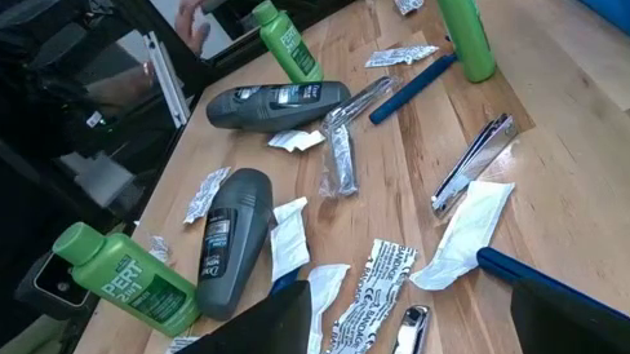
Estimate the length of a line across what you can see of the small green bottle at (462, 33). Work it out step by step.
Physical span ≈ 2.3 cm
Opposite edges: (450, 38), (482, 26)
Span in the image = √((482 - 450)² + (38 - 26)²) = 34 px
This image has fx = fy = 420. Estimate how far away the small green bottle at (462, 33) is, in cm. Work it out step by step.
Depth = focal length × physical span / span in the image = 420 × 2.3 / 34 = 28.4 cm
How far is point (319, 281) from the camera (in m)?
0.261
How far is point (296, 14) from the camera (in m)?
0.627
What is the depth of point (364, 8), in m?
0.570
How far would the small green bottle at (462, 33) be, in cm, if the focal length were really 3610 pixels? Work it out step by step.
Depth = focal length × physical span / span in the image = 3610 × 2.3 / 34 = 244.2 cm
